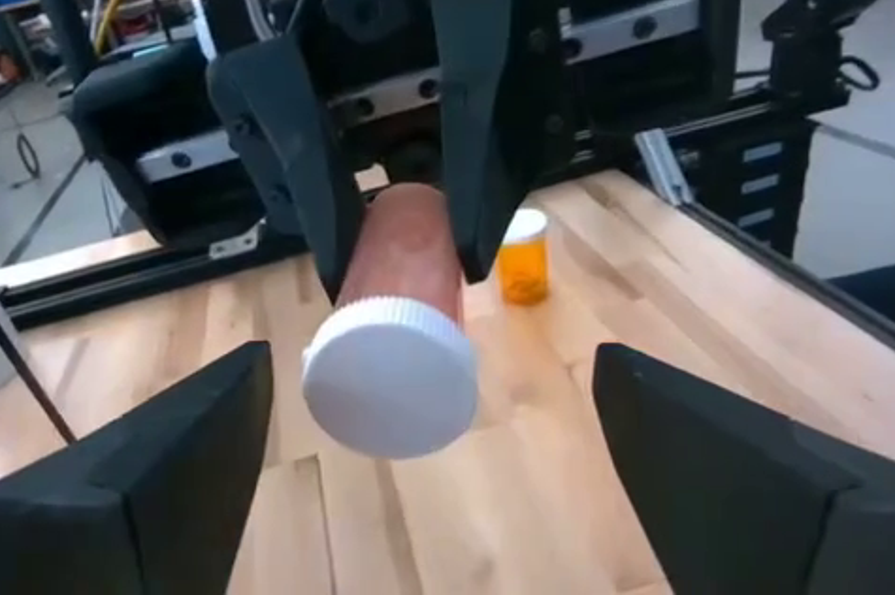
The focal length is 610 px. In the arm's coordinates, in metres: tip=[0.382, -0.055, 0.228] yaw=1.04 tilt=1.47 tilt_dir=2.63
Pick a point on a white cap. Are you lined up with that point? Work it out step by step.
White cap: pixel (390, 375)
Going straight down, the gripper lands at: (436, 366)
Offset right in the image ≈ -0.007 m
Offset up in the image ≈ -0.017 m
Image right, in the arm's axes = (cos(yaw), sin(yaw)) = (cos(1.04), sin(1.04)) = (0.506, 0.862)
Image up, in the arm's axes = (-sin(yaw), cos(yaw)) = (-0.862, 0.506)
Move = offset right · image right + offset up · image up = -0.007 · (0.506, 0.862) + (-0.017) · (-0.862, 0.506) = (0.011, -0.015) m
New position = tip + move = (0.382, -0.055) + (0.011, -0.015) = (0.393, -0.070) m
Length of the move = √(0.011² + (-0.015)²) = 0.019 m
Lined up (within 0.02 m)? 0.019 < 0.02, so yes
